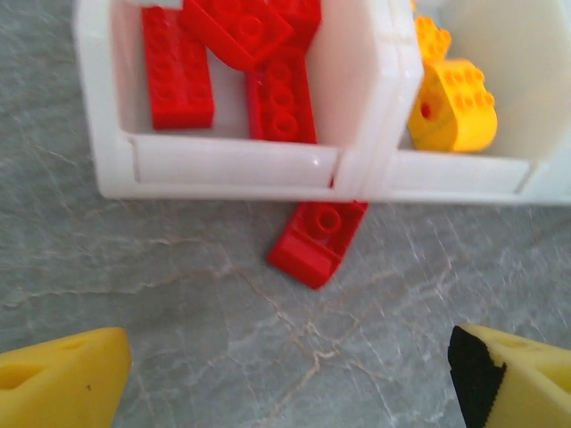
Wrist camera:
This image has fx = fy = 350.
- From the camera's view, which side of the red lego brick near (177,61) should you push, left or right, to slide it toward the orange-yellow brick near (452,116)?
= left
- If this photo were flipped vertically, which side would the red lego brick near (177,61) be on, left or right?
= left
